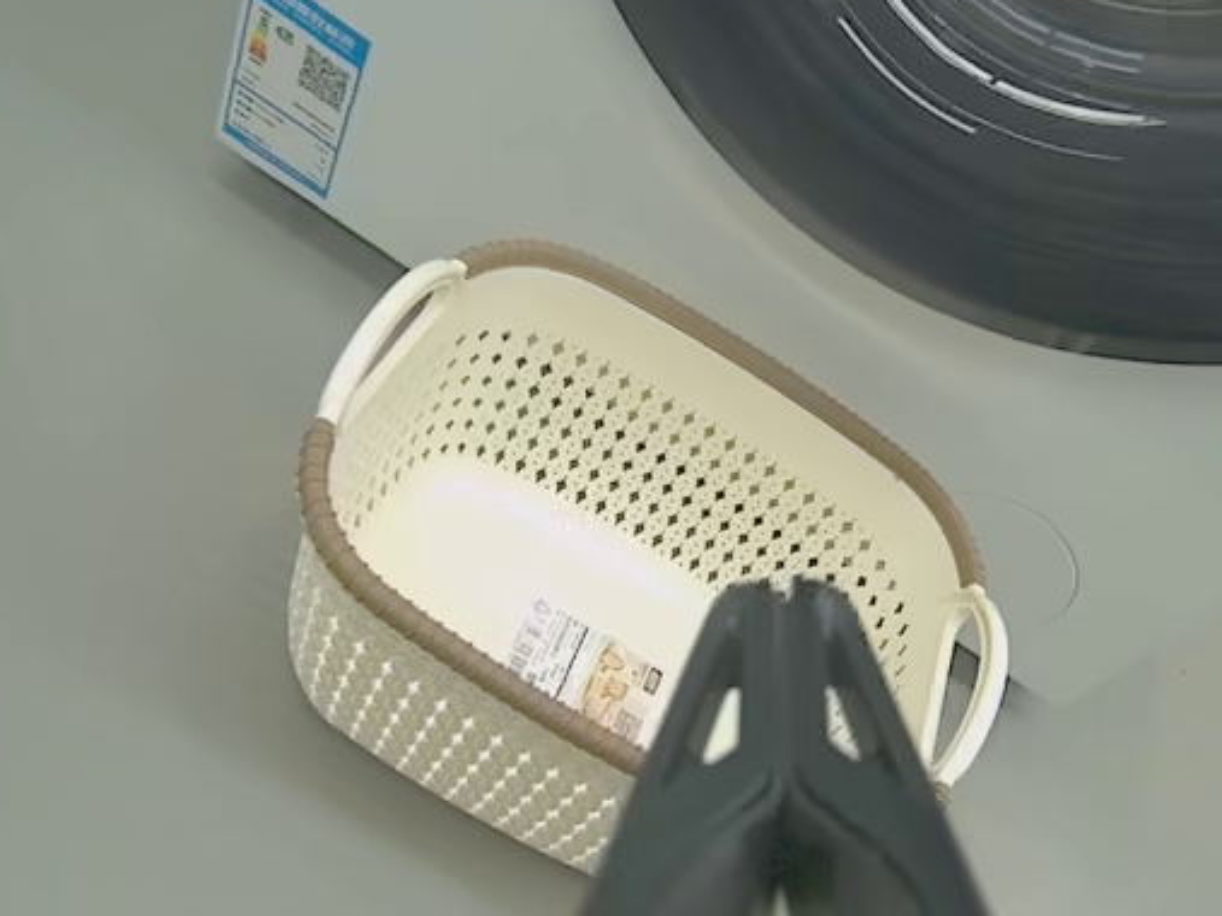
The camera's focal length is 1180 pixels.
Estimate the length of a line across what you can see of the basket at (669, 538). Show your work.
Actual size ≈ 25.0 cm
Edges: (493, 826), (775, 366)
Size in the image = √((775 − 493)² + (826 − 366)²) = 540 px
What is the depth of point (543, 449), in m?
0.627
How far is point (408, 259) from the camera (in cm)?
66.1
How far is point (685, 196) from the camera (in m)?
0.573
